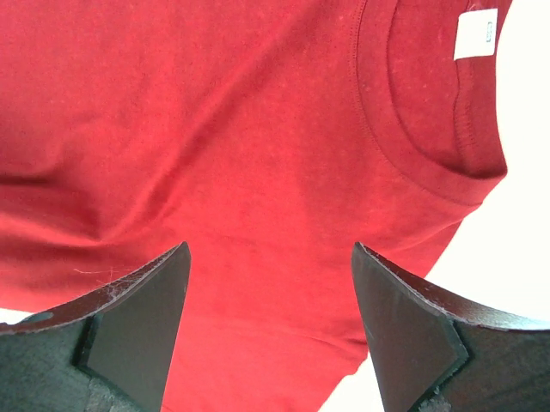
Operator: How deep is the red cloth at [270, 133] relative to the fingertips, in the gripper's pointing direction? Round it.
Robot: approx. 5 inches
